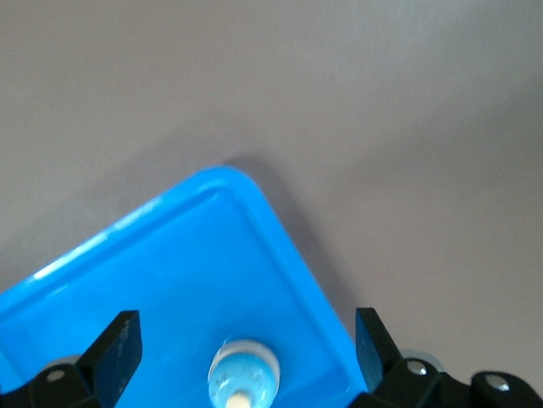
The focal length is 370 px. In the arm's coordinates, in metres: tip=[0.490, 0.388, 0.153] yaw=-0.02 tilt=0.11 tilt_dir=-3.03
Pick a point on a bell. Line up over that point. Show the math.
Bell: at (242, 376)
Going straight down, the gripper lands at: (274, 237)
Offset right in the image ≈ -0.027 m
Offset up in the image ≈ -0.121 m
Image right, in the arm's axes = (cos(yaw), sin(yaw)) = (cos(-0.02), sin(-0.02)) = (1.000, -0.020)
Image up, in the arm's axes = (-sin(yaw), cos(yaw)) = (0.020, 1.000)
Move = offset right × image right + offset up × image up = -0.027 × (1.000, -0.020) + (-0.121) × (0.020, 1.000) = (-0.029, -0.120) m
Goal = tip + move = (0.490, 0.388) + (-0.029, -0.120) = (0.461, 0.268) m
Length of the move = √((-0.029)² + (-0.120)²) = 0.123 m
Lined up to begin with (within 0.02 m)? 0.123 ≥ 0.02, so no
